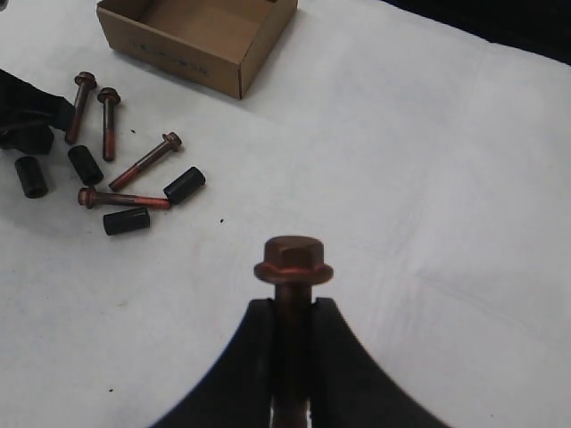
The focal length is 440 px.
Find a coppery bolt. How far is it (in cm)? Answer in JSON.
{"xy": [108, 95], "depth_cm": 40.8}
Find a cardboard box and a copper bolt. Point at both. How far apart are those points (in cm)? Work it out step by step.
Cardboard box: at (217, 57), depth ≈ 39.3 cm
Copper bolt: at (86, 80), depth ≈ 41.7 cm
Gap across the image ≈ 12.9 cm
Depth gap = 41.7 - 39.3 = 2.4 cm
Distance = sqrt(gap across the image^2 + depth gap^2) = sqrt(12.9^2 + 2.4^2) = 13.1 cm
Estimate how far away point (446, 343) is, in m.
0.351
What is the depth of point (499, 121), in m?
0.444
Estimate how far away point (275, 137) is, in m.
0.419
